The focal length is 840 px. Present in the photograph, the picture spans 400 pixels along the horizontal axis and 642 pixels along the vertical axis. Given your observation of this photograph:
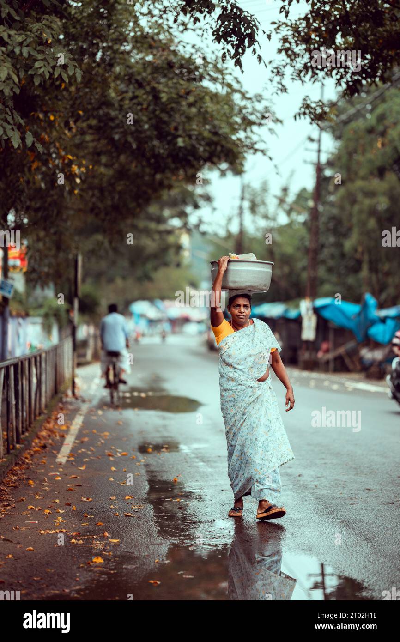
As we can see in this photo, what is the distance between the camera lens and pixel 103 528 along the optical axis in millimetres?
6551

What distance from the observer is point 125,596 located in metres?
4.83

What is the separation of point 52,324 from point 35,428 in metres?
16.4

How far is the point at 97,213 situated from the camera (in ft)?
54.0

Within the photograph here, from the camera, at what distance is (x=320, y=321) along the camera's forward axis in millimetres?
35031

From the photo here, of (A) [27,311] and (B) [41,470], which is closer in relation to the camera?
(B) [41,470]

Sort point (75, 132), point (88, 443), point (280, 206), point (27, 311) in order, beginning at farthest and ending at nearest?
1. point (280, 206)
2. point (27, 311)
3. point (75, 132)
4. point (88, 443)

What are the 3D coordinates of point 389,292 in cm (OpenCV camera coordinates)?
(784, -118, 3481)

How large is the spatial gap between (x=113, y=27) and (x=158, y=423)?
20.3 ft

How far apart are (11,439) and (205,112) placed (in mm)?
6326

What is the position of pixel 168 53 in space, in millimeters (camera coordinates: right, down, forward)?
(-493, -4173, 13102)

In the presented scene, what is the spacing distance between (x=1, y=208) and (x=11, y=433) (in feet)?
10.1

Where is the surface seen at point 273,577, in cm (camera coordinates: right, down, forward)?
(46, 160, 524)

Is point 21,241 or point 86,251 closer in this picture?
point 21,241

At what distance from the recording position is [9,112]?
24.7ft

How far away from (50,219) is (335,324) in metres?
20.3

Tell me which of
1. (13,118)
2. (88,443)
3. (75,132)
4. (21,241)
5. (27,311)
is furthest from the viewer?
(27,311)

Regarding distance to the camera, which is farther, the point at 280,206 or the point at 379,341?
the point at 280,206

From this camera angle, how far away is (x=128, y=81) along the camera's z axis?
13.1m

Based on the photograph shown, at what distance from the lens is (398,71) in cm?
1998

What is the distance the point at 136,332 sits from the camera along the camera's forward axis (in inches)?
2948

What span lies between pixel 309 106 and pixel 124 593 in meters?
7.57

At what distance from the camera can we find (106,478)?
8.77 meters
